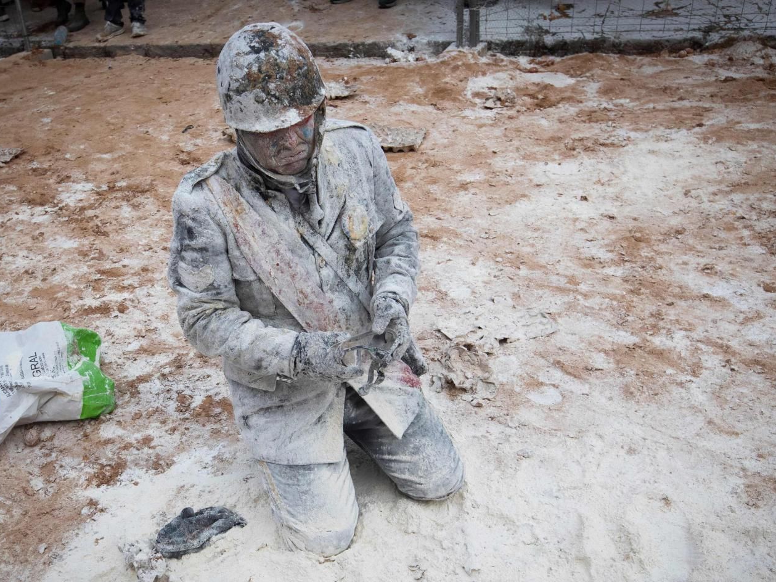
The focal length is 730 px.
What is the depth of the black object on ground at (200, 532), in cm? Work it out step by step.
Edge pixels: (155, 551), (231, 510)
Real size ≈ 35.1 cm
Size in the image = √((231 - 155)² + (551 - 510)²) = 86 px
Distance from the camera = focal length · real size / size in the image = 730 · 35.1 / 86 = 297.9 cm
